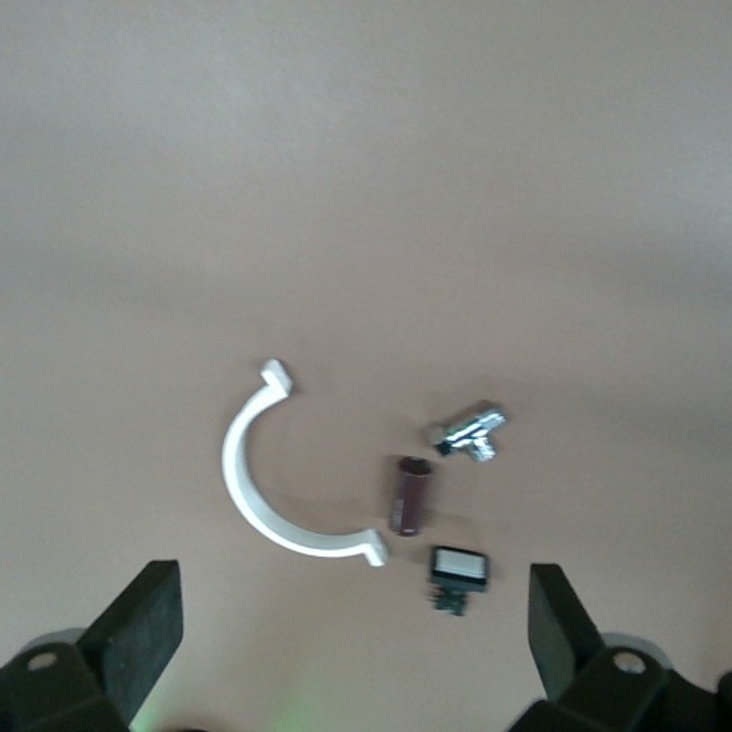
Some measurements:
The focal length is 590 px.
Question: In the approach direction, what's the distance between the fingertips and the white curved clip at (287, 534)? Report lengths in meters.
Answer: 0.350 meters

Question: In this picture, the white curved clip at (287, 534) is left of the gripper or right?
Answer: Left

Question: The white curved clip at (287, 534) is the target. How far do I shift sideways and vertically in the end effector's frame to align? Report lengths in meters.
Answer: Left by 0.083 meters, down by 0.112 meters

